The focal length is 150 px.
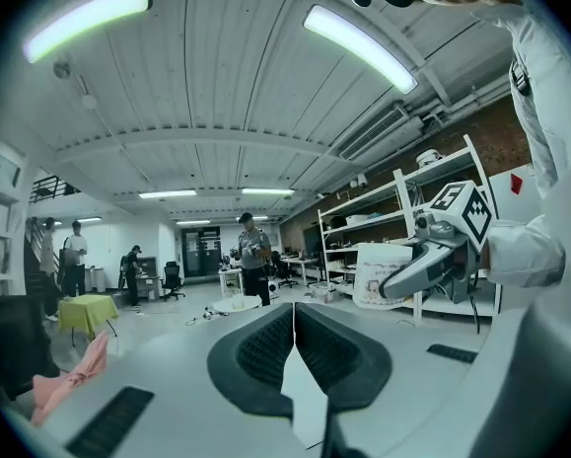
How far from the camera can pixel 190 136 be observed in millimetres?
1791

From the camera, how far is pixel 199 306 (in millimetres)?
3403

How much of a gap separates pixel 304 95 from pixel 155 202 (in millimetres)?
5206

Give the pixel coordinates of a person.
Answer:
(250, 257)

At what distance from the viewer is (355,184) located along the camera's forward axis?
2.74 m

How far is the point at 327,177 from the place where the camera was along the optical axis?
13.331ft

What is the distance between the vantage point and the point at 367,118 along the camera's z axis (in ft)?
6.26

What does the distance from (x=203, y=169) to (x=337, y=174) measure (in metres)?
3.38

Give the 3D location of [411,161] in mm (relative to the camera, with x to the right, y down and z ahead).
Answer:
(2325, -1262, 2117)

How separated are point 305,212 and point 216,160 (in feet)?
12.49

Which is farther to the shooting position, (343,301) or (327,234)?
(327,234)

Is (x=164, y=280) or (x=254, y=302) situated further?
(x=164, y=280)

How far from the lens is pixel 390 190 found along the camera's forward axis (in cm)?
222.1

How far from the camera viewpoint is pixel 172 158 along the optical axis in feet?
7.72

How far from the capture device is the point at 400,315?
1769 millimetres

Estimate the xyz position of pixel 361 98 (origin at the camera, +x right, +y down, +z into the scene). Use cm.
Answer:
(104.8, -185.5, 156.1)

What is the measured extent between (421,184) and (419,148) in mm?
681

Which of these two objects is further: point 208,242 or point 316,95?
point 208,242
